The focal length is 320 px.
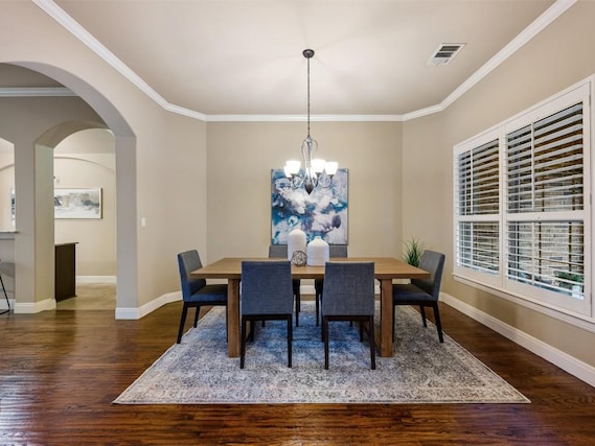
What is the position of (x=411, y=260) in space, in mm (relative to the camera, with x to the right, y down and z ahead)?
(1619, 533, 4506)

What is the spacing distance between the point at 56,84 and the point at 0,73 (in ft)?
1.67

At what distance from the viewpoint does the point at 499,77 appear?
3.22 m

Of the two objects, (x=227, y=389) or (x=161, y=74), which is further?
(x=161, y=74)

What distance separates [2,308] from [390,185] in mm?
5658

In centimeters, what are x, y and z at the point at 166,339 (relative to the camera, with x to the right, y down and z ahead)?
(-129, 116, 322)

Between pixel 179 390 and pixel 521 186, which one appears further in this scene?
pixel 521 186

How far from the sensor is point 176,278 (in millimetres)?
4829

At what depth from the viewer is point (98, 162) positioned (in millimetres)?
6411

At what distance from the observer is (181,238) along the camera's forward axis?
4878 millimetres

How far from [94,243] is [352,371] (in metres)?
6.04

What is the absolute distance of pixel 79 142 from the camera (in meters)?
6.34

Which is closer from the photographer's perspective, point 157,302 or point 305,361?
point 305,361

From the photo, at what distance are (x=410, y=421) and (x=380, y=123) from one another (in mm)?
4263

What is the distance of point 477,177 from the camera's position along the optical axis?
3.66 meters

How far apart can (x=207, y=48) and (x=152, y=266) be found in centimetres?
277

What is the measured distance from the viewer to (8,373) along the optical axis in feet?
8.29

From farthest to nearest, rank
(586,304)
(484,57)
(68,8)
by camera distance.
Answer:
(484,57), (68,8), (586,304)

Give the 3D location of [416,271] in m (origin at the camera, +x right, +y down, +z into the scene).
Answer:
(1.04, 0.42, 2.76)

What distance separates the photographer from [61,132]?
14.5 feet

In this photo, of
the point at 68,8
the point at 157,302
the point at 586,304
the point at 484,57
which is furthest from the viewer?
the point at 157,302

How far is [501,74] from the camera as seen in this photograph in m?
3.18

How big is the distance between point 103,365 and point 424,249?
4.16 metres
